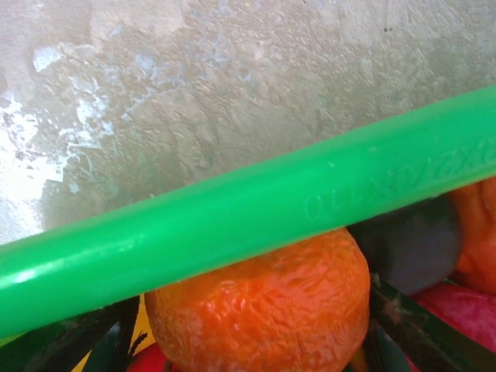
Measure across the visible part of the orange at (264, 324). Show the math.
Real span ≈ 5.1 cm
Edge pixels: (167, 357), (368, 290)
Apparent span = √((368 − 167)² + (357 − 290)²) = 212 px
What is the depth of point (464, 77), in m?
0.15
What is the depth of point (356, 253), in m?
0.08
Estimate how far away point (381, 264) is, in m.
0.09
